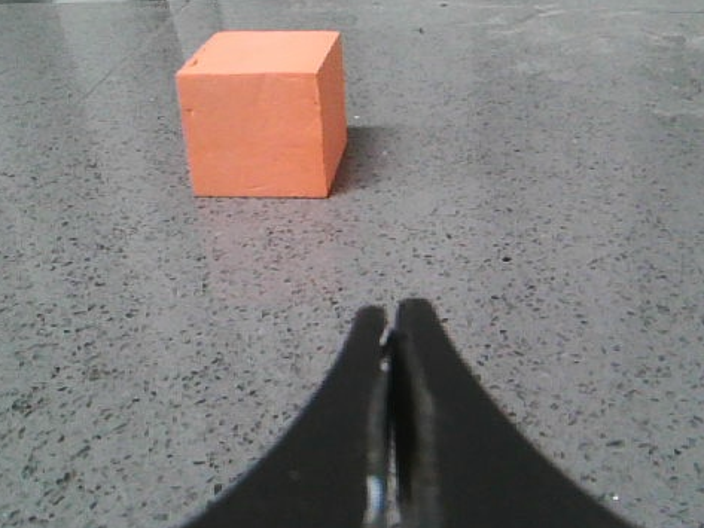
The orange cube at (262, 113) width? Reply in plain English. The real-world width of the orange cube at (262, 113) is close to 7.8 cm.
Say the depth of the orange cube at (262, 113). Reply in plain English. The scene depth at the orange cube at (262, 113) is 31.0 cm.
